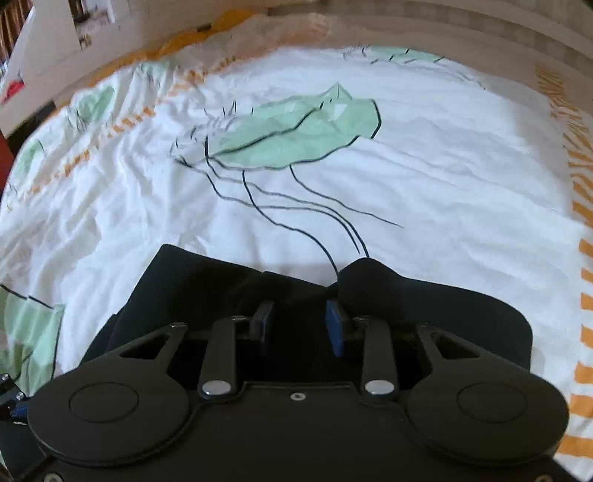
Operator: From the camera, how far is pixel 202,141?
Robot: 338 millimeters.
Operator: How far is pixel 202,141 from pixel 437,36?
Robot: 820 millimeters.
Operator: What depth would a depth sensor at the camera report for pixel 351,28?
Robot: 773 millimeters.
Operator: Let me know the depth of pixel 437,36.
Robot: 614 millimeters.
